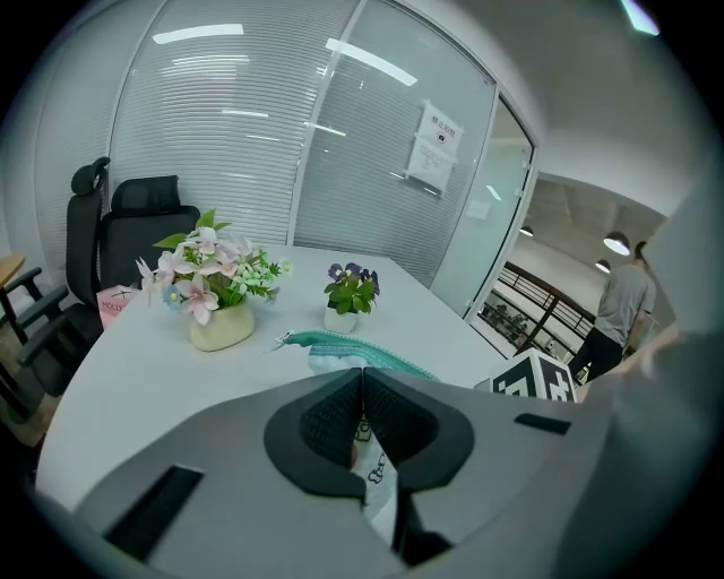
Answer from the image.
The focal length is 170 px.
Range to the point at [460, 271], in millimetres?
roughly 1455 millimetres
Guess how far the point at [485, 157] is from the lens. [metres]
roughly 0.961 metres
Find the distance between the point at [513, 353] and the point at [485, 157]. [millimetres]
roughly 2221 millimetres
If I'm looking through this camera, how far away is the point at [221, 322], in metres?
roughly 0.225 metres
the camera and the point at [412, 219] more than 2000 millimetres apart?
no
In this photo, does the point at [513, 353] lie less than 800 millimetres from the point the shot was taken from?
no
